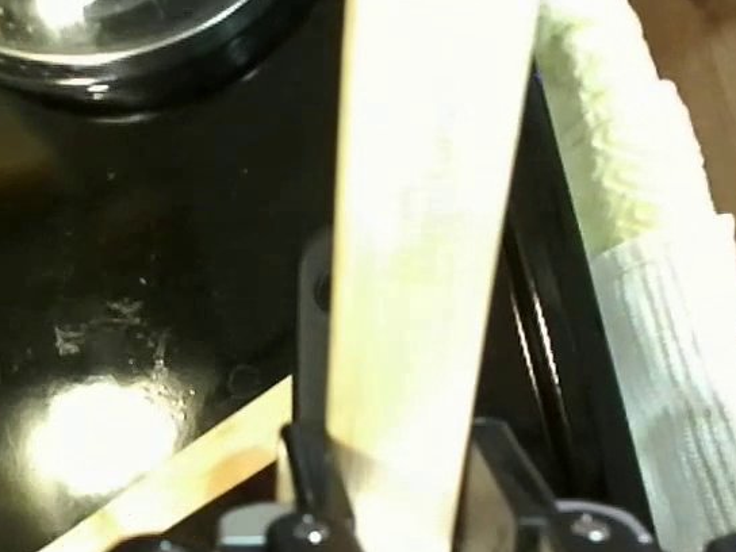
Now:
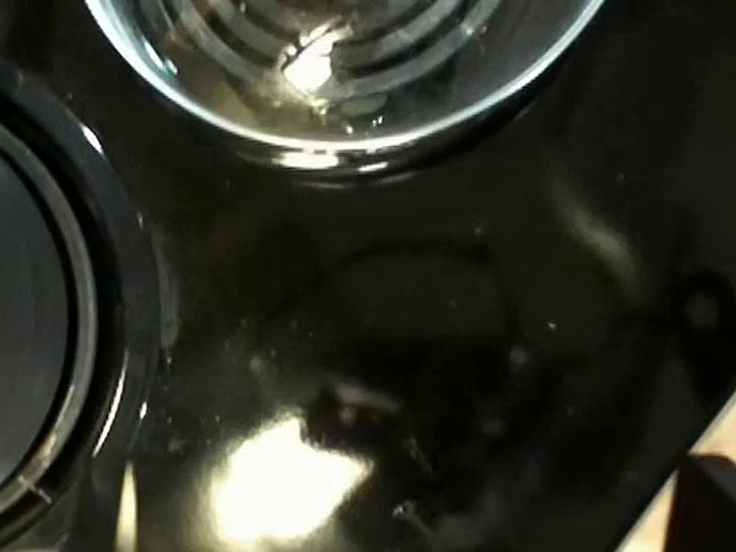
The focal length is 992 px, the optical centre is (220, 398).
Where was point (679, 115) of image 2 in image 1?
[307, 135]
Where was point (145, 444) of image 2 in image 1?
out of view
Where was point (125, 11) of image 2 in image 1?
out of view
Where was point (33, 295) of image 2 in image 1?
out of view
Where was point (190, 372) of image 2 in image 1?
out of view
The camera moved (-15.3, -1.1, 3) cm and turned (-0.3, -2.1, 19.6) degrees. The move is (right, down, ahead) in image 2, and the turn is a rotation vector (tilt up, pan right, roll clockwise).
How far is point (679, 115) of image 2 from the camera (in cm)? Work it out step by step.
Same point in image 1: (307, 135)
Lens distortion: small
Without the rotation = (307, 135) rotated by (0.3, 2.1, -19.6) degrees = (249, 109)
Disparity in x = 249 - 679 = -430 px
Pixels from centre = 249 - 220 = 29 px
Depth = (focal length · move right - pixels from centre · move ahead) / disparity = (992 · (-15.3) - 29 · 3) / (-430) = (-15177.6 - 87) / (-430) = -15264.6 / (-430) = 35.5 cm
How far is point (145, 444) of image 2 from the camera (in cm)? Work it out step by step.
Same point in image 1: out of view, so can't triangulate
Depth ≈ 39.5 cm
